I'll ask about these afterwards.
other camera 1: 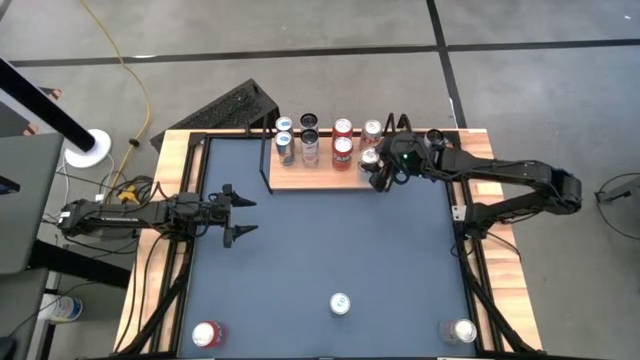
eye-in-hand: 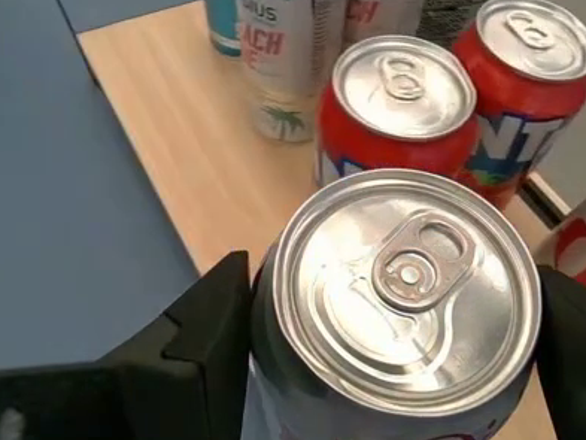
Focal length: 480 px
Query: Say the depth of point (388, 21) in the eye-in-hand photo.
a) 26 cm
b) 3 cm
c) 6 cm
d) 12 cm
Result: a
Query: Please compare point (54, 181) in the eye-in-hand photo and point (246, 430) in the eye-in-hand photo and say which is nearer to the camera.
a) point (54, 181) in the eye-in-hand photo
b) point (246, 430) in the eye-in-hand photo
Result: b
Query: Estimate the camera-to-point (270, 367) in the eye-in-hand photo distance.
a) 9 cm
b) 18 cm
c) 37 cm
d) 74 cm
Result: a
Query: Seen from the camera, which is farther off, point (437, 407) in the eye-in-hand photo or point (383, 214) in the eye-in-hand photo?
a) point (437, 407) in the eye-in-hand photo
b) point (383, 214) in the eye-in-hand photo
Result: b
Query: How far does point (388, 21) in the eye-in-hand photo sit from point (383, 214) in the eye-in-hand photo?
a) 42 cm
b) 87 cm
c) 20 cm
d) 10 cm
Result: c
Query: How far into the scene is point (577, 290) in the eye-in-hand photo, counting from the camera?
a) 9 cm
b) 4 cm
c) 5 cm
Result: a
